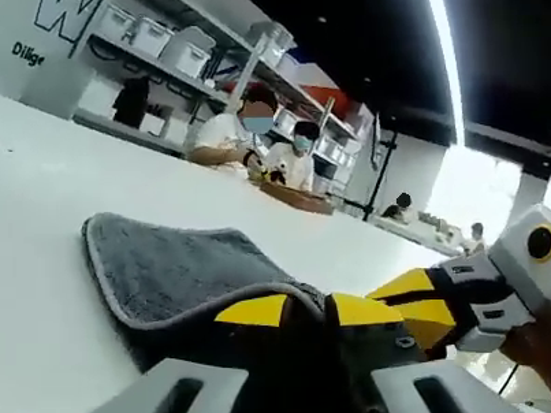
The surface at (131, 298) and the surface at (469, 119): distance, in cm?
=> Around 588.1 centimetres
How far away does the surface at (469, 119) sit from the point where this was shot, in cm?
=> Around 438.5 centimetres
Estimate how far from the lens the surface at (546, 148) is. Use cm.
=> Around 367.5 centimetres
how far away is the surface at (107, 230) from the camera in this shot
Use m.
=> Around 0.271 metres
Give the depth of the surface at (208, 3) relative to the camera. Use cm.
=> Around 249.4 centimetres
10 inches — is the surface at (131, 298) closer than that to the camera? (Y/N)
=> Y
